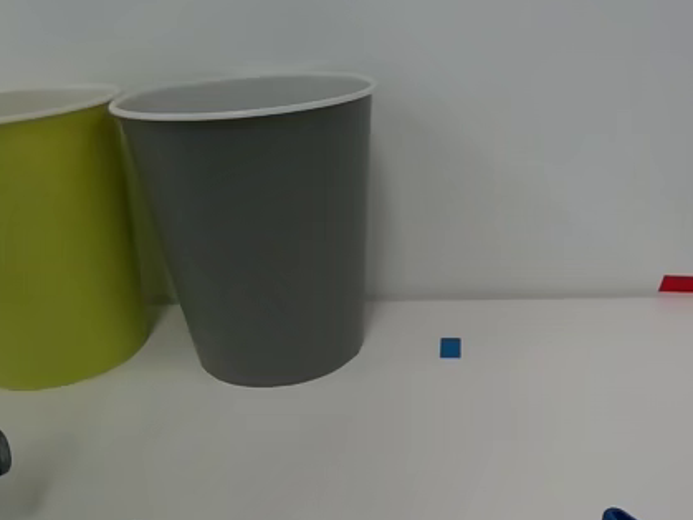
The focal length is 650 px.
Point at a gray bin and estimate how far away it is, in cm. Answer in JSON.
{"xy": [272, 229], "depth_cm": 48.5}
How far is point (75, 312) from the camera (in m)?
0.583
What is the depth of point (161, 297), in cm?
74.6
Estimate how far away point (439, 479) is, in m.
0.440
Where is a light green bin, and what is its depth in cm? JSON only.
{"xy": [50, 247], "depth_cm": 54.8}
